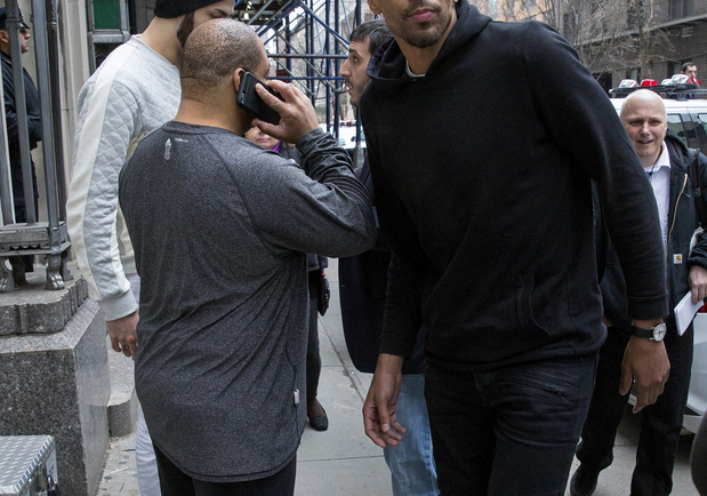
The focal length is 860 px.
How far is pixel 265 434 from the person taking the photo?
2.15m

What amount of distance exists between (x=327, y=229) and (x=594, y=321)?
744mm

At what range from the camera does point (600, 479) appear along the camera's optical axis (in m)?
4.24

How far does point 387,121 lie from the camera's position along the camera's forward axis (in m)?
2.36

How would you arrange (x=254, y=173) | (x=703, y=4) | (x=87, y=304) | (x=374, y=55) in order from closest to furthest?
1. (x=254, y=173)
2. (x=374, y=55)
3. (x=87, y=304)
4. (x=703, y=4)

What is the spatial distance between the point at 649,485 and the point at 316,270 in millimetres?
1868

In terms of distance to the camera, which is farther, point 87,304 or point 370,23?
point 87,304

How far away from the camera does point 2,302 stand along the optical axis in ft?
12.4

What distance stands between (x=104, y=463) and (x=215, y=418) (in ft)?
8.36

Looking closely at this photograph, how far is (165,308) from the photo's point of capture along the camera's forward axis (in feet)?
7.18

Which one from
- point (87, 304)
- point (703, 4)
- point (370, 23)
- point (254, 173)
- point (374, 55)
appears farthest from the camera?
point (703, 4)

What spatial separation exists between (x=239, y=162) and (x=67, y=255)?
2.61 metres

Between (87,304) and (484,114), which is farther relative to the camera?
(87,304)

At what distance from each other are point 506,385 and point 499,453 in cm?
18

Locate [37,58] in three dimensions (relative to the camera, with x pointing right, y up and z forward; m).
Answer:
(-1.39, 0.83, 4.02)

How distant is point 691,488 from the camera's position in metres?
4.13

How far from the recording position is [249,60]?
7.30ft

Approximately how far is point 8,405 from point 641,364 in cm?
268

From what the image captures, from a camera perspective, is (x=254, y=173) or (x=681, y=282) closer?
(x=254, y=173)

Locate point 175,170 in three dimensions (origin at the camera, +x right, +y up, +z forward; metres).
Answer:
(-0.42, 0.18, 2.11)

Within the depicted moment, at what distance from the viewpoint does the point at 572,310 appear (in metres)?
2.19

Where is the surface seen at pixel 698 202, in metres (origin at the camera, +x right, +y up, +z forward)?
(1.52, 0.20, 3.72)

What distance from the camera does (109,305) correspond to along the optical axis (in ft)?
9.36
